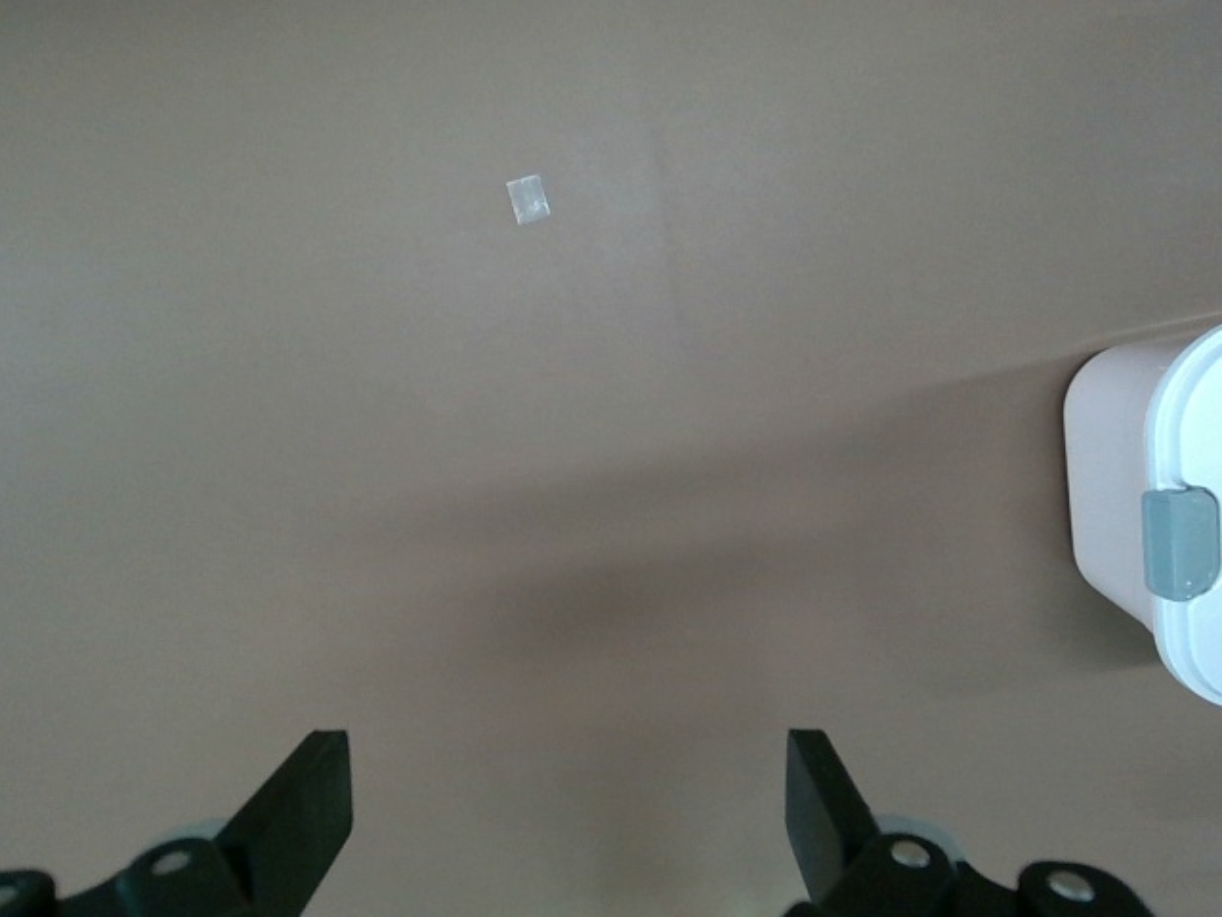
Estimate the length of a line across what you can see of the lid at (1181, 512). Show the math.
Actual span: about 19.7 cm
Edges: (1181, 354), (1181, 681)
Apparent span = 681 - 354 = 327 px
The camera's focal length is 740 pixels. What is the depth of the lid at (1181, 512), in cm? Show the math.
Depth = focal length * actual span / apparent span = 740 * 19.7 / 327 = 44.6 cm
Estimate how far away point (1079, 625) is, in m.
0.59
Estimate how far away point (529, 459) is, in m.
0.56
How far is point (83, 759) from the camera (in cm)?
61.5
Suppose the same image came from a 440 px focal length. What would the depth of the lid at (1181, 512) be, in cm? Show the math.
Depth = focal length * actual span / apparent span = 440 * 19.7 / 327 = 26.5 cm
